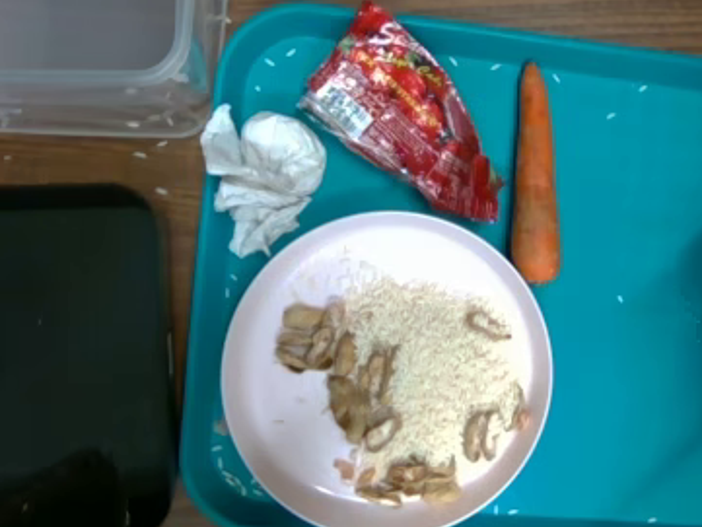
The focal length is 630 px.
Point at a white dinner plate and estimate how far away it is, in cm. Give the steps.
Pixel: (409, 247)
Opposite edges: (222, 376), (551, 376)
Apparent size = 551 - 222 = 329 px
Real size ≈ 18.7 cm
Depth = focal length * real size / apparent size = 630 * 18.7 / 329 = 35.8 cm
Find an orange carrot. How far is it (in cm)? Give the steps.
Pixel: (533, 230)
Opposite edges: (536, 69), (536, 282)
Apparent size = 282 - 69 = 213 px
Real size ≈ 12.6 cm
Depth = focal length * real size / apparent size = 630 * 12.6 / 213 = 37.3 cm
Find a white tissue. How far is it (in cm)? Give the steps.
Pixel: (265, 166)
Opposite edges: (255, 115), (283, 235)
Apparent size = sqrt((283 - 255)^2 + (235 - 115)^2) = 123 px
Real size ≈ 6.6 cm
Depth = focal length * real size / apparent size = 630 * 6.6 / 123 = 33.8 cm
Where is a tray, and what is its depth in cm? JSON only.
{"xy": [667, 119], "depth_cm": 39.0}
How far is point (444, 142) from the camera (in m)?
0.353
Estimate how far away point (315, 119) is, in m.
0.367
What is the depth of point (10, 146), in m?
0.352
